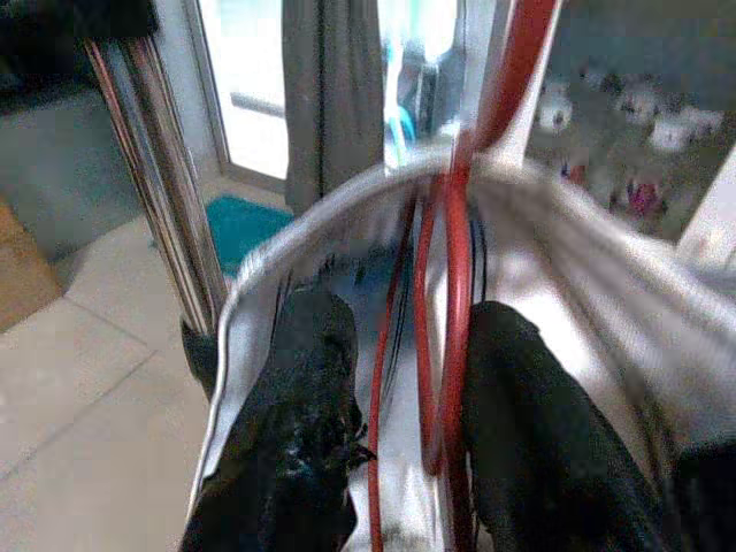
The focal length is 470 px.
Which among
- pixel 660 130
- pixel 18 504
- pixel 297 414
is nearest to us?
pixel 297 414

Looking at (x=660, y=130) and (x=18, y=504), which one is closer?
(x=660, y=130)

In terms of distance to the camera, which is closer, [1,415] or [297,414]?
[297,414]

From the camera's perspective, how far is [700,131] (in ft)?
1.934

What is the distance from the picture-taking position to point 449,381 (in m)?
0.078

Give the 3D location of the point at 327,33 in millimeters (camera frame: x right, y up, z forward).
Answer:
(-85, 471, 928)

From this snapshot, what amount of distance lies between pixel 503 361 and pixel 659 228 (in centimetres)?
72.7

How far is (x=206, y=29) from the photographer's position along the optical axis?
1.330 metres

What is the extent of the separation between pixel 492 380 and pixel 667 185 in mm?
698

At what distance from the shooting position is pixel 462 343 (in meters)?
0.080

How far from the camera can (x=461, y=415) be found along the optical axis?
0.237 ft

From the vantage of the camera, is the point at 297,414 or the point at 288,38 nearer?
the point at 297,414

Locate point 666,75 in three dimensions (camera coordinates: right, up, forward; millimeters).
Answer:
(366, 240, 574)

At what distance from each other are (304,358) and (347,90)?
0.975 m

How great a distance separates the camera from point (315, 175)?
1.113 meters

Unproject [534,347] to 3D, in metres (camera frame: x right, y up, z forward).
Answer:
(0.026, -0.013, 0.075)

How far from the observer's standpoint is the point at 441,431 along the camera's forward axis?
74 millimetres

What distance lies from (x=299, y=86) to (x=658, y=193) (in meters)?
0.716

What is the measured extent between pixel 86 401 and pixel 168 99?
1.022 meters

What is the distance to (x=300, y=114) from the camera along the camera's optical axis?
1033 mm

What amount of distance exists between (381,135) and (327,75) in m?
0.166

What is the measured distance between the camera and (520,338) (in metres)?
0.077

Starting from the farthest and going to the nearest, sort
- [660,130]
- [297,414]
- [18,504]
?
[18,504] → [660,130] → [297,414]
